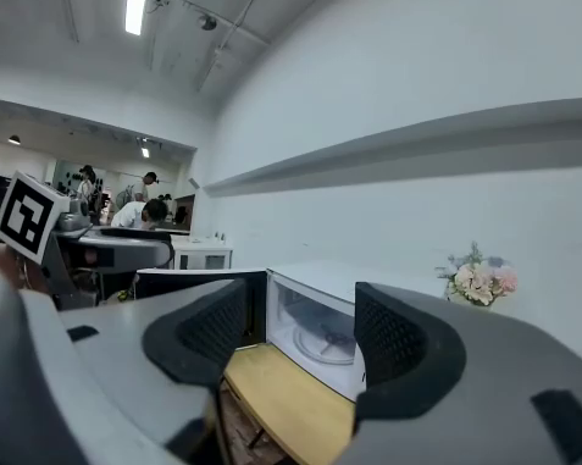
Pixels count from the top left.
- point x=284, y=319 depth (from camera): 59.3 cm
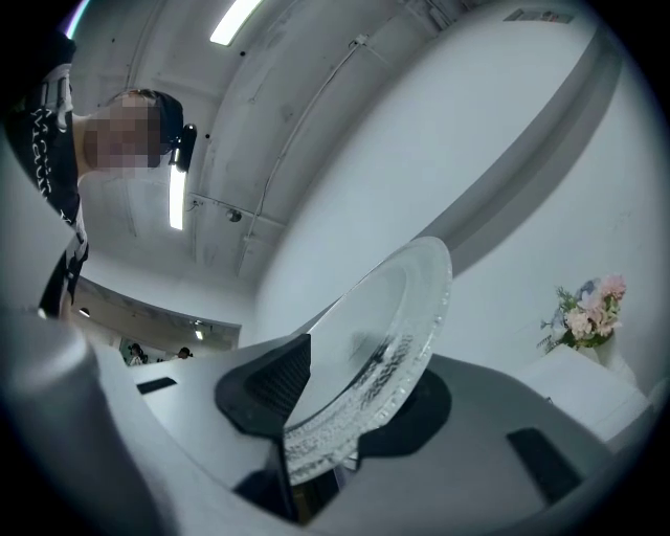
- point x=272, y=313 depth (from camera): 168.6 cm
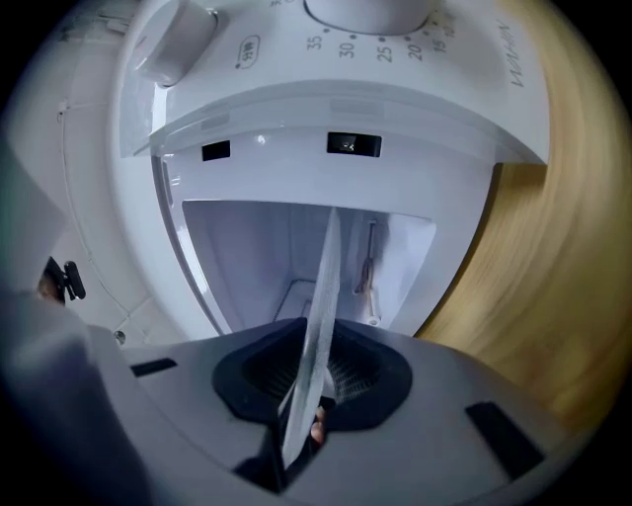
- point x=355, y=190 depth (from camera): 6.8 cm
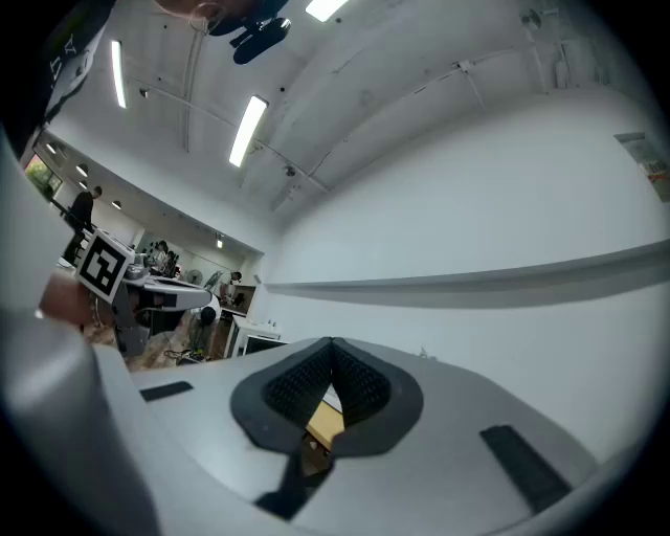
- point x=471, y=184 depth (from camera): 77.0 cm
